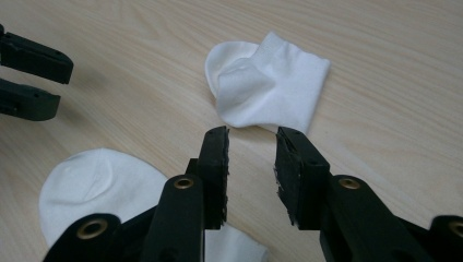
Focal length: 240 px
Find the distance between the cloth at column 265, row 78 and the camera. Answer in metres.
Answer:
0.188
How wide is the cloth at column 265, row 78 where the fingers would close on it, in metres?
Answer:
0.094
